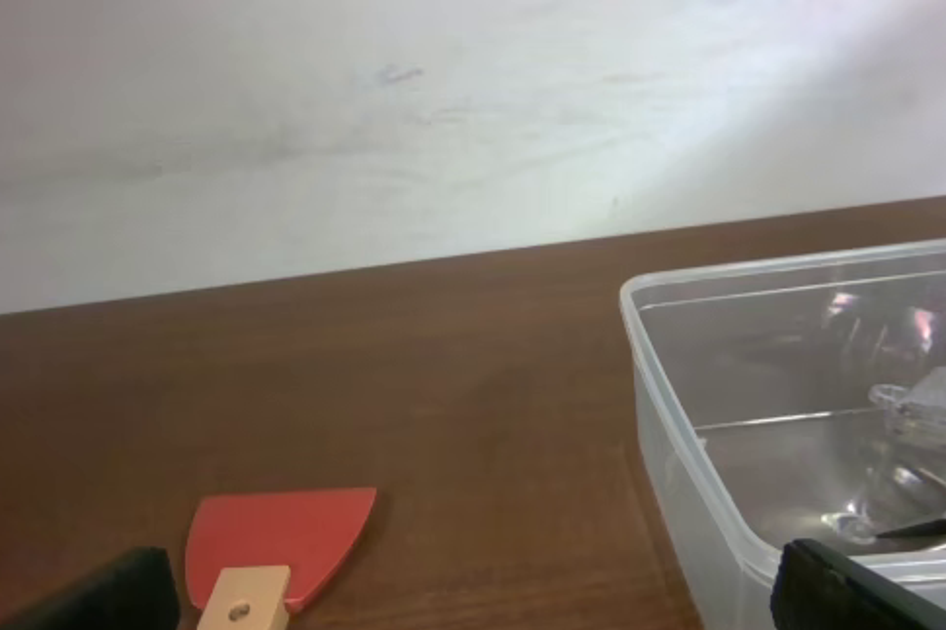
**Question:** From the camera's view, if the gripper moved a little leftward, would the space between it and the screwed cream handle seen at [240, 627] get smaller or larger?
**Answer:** smaller

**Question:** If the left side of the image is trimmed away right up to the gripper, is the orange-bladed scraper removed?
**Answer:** yes

